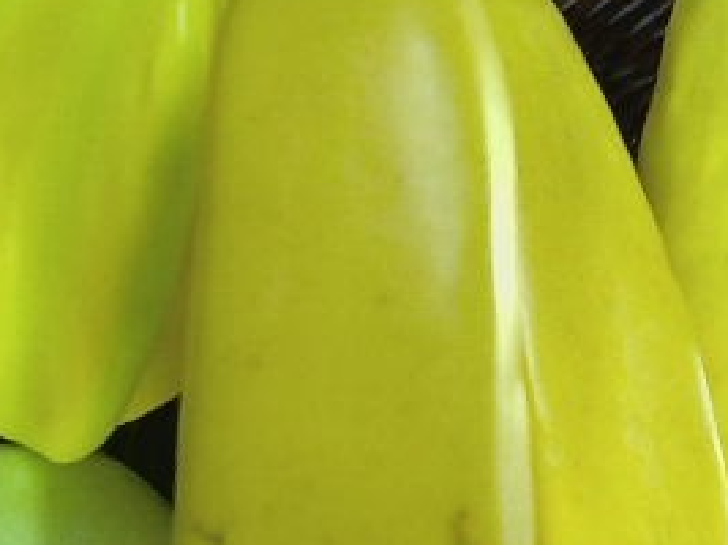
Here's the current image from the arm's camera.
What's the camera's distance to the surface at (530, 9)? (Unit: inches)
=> Its depth is about 7.6 in.
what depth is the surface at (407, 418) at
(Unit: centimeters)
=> It's roughly 12.7 cm from the lens.
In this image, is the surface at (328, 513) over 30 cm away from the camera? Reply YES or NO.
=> NO.
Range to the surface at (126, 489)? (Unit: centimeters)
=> I'd estimate 23.4 cm.
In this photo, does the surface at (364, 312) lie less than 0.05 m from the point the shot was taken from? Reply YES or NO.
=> NO.
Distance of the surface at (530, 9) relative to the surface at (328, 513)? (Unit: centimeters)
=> ~9.6 cm
